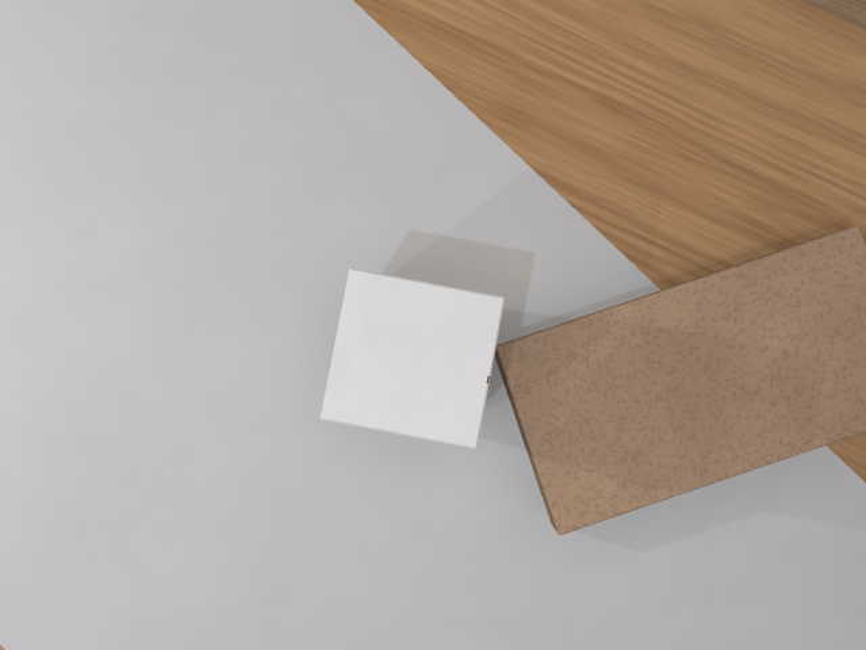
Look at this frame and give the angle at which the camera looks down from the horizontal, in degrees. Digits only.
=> 88
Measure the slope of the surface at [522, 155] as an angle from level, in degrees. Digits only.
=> 3
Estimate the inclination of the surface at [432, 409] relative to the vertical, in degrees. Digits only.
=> 90
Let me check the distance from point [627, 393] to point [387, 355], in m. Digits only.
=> 0.14
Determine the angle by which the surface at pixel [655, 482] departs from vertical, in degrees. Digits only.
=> 90
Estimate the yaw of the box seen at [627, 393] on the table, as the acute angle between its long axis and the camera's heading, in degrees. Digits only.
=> 75
